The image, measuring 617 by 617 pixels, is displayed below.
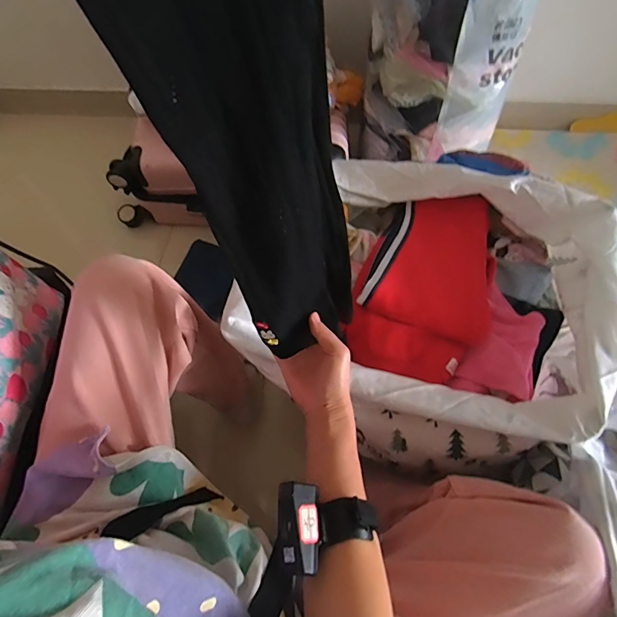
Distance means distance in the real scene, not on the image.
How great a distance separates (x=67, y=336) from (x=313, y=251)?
34.2 cm

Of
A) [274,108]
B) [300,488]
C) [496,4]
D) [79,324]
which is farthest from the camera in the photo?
[496,4]

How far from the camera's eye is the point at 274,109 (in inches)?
9.33

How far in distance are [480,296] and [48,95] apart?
152.0cm

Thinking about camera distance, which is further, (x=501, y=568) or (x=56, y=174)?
(x=56, y=174)

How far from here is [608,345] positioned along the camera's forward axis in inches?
19.75

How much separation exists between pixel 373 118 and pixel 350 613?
3.188 ft

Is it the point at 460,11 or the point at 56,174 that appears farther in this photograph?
the point at 56,174

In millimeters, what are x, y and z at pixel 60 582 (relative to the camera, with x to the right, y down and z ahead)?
(-121, 134, 202)

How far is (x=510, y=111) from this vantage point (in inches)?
49.98

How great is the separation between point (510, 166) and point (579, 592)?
2.002ft

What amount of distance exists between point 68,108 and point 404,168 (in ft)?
4.010

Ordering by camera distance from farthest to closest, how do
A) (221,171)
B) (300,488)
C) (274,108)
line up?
(300,488)
(221,171)
(274,108)

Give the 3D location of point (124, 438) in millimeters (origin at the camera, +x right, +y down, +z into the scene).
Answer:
(-220, 156, 495)

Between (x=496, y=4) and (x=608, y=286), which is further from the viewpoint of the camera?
(x=496, y=4)

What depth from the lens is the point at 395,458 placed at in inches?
22.92

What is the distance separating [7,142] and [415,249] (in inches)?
55.93

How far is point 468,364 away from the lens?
0.603 meters

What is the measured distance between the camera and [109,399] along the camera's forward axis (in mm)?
490

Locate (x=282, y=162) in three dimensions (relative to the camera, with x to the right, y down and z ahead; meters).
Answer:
(-0.017, -0.094, 0.267)

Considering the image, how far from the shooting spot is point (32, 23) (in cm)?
127.5

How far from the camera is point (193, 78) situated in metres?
0.211

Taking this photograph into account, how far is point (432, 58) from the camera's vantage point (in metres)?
0.790
